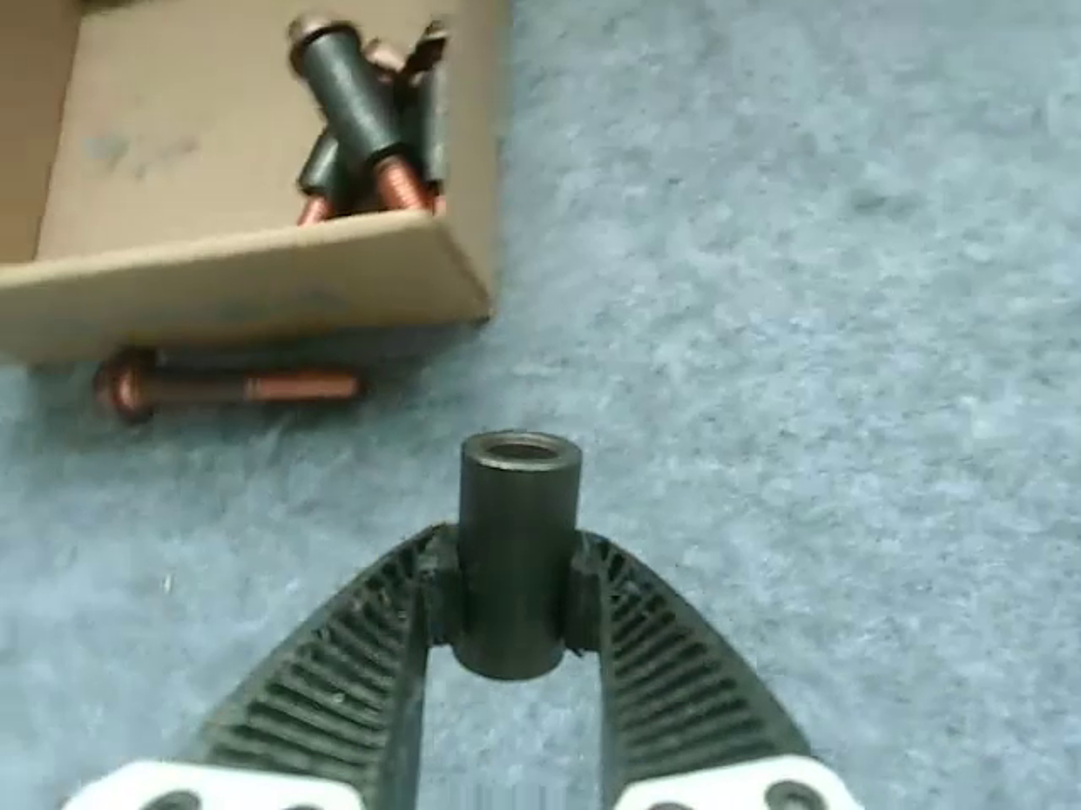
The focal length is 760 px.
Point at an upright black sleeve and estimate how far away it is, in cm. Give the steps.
Location: (516, 525)
Opposite edges: (458, 552), (571, 558)
Span in pixels = √((571 − 458)² + (558 − 552)²) = 113 px
Actual span ≈ 1.7 cm
Depth = focal length × actual span / span in pixels = 760 × 1.7 / 113 = 11.4 cm
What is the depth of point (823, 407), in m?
0.18
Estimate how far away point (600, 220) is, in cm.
20.4
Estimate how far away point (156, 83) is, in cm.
24.7
